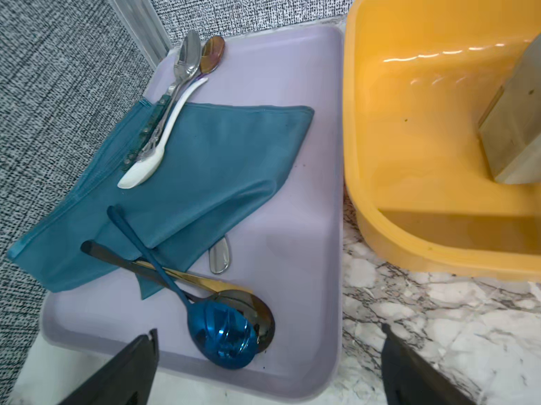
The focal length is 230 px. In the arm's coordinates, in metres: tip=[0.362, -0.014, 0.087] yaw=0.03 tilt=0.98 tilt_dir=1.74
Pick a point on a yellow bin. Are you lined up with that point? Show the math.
Yellow bin: at (433, 54)
Where the gripper would land if lowered straight down: (288, 346)
Error right in the image ≈ 0.164 m
Error up in the image ≈ 0.245 m
Image right, in the arm's axes = (cos(yaw), sin(yaw)) = (cos(0.03), sin(0.03)) = (1.000, 0.030)
Image up, in the arm's axes = (-sin(yaw), cos(yaw)) = (-0.030, 1.000)
Move = error right × image right + error up × image up = 0.164 × (1.000, 0.030) + 0.245 × (-0.030, 1.000) = (0.157, 0.250) m
Goal = tip + move = (0.362, -0.014) + (0.157, 0.250) = (0.519, 0.236) m
Distance to move = √(0.157² + 0.250²) = 0.295 m
Lined up (within 0.02 m)? 0.295 ≥ 0.02, so no
